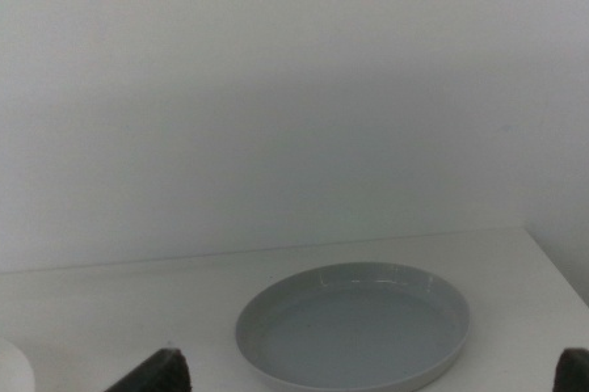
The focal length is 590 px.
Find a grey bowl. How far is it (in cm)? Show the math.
Position in the image: (353, 332)
Endpoints: (236, 333), (466, 333)
Size in pixels = 466 − 236 = 230 px
True size ≈ 18.0 cm
Distance from the camera = focal length × true size / size in pixels = 590 × 18.0 / 230 = 46.2 cm
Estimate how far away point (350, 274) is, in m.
0.551
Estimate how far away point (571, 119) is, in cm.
61.9
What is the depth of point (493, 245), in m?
0.629
